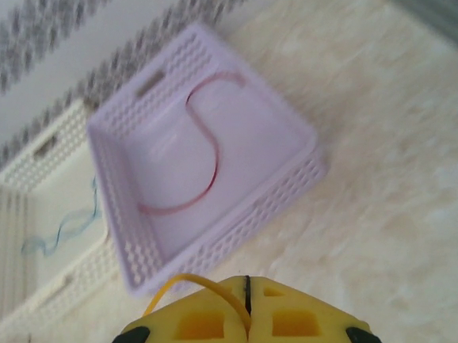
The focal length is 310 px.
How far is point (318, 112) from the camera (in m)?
0.408
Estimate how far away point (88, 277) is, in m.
0.423
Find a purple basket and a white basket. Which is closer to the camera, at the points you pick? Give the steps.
Purple basket: at (177, 219), depth ≈ 43.9 cm
White basket: at (43, 185), depth ≈ 64.7 cm
Depths: 43.9 < 64.7
Closer: purple basket
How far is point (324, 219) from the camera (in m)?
0.342
